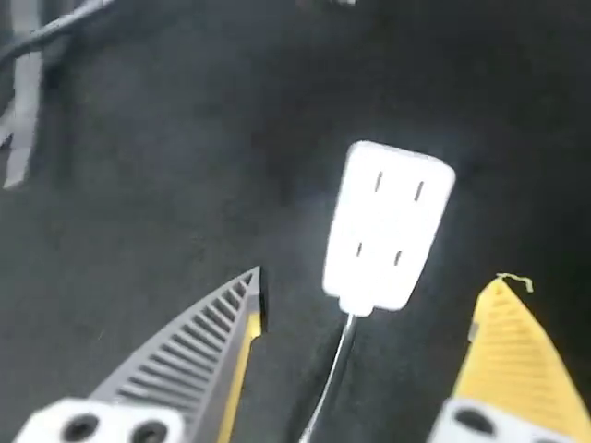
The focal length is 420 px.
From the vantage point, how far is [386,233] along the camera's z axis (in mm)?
137

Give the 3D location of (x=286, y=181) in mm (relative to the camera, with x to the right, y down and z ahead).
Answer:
(1, -13, 154)

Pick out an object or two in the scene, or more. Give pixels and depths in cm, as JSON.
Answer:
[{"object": "worktop", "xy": [139, 185], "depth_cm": 16.0}, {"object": "white outlet socket", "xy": [392, 217], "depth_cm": 13.5}]

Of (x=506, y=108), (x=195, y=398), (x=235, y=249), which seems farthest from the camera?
(x=235, y=249)

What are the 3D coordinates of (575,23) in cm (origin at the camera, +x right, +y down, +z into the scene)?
(9.2, -6.1, 13.2)

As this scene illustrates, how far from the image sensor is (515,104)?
0.140 m

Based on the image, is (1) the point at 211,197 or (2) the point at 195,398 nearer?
(2) the point at 195,398

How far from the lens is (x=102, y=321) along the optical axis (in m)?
0.177

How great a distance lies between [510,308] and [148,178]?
0.414 feet

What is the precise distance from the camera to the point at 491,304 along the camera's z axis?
0.106 meters

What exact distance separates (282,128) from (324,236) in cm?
4.3

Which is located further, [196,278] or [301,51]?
[196,278]

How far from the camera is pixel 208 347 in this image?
9.4 cm

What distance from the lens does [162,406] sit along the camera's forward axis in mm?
78

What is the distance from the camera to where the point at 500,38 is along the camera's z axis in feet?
0.443

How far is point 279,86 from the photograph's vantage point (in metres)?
0.146

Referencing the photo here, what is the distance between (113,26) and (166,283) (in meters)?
0.097
